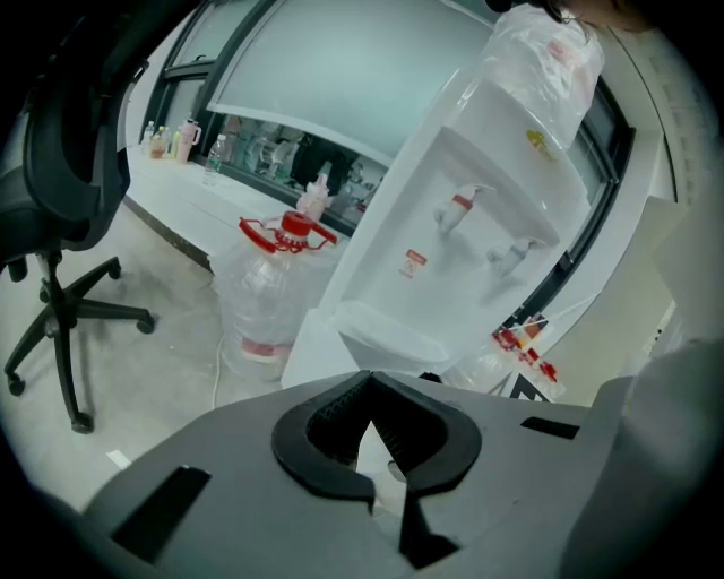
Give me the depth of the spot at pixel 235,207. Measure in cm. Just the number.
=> 52.3
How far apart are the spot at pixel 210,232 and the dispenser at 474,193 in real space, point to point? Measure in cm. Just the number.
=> 90.9
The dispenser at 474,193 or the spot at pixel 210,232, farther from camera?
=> spot at pixel 210,232
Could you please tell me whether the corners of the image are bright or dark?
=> Dark, from heavy vignetting
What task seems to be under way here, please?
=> Unclear, possibly approaching a water dispenser
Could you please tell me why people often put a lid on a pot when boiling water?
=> A lid traps heat, so the water boils faster.
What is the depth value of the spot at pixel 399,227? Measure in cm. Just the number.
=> 24.2
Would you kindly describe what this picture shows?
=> A fisheye view from a gripper shows a white water dispenser with two taps, a large clear bottle with a red cap and handle, a black wheeled chair and a windowsill holding several bottles.
